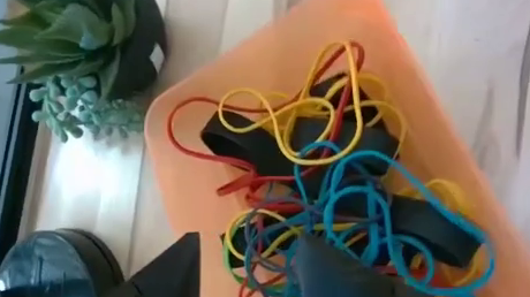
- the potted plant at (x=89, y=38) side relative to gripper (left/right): Left
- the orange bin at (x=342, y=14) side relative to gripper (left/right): Right
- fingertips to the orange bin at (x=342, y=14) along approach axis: 8.9 cm
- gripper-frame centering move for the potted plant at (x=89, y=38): Left 7.8 cm, up 6.1 cm
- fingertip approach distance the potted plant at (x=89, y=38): 11.4 cm
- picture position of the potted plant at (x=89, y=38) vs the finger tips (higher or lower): Higher
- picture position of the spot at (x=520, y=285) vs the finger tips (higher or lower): Lower
